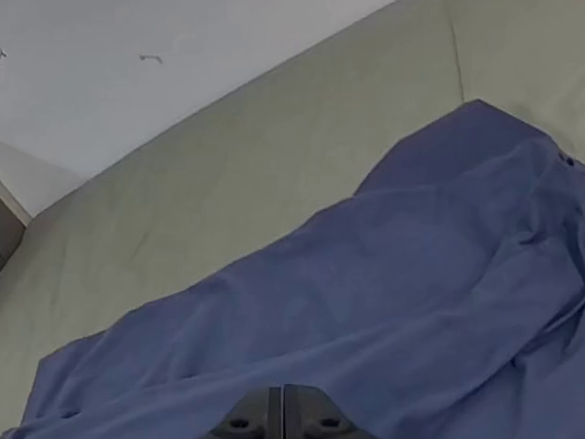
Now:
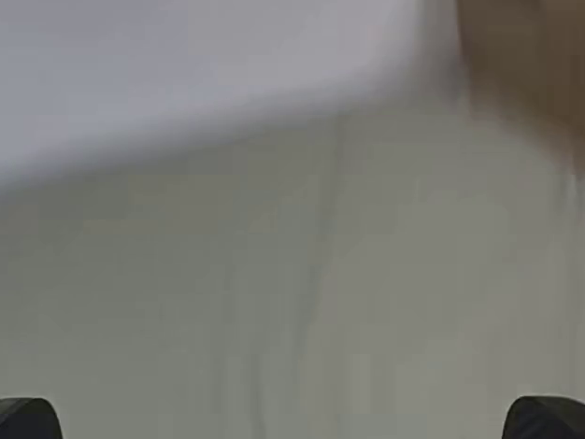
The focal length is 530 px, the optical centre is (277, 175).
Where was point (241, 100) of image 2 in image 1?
[341, 12]
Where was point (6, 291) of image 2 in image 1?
[158, 245]
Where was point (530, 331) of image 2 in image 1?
out of view
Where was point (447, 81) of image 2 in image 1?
out of view
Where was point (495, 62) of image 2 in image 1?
out of view
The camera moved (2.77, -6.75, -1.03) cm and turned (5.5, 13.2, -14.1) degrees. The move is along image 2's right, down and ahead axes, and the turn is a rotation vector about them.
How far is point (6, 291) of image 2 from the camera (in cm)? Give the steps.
In image 1: (158, 245)
Lens distortion: too large to triangulate
Estimated depth ≈ 72.9 cm
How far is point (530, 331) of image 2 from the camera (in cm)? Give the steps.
In image 1: out of view, so can't triangulate
Estimated depth ≈ 44.1 cm
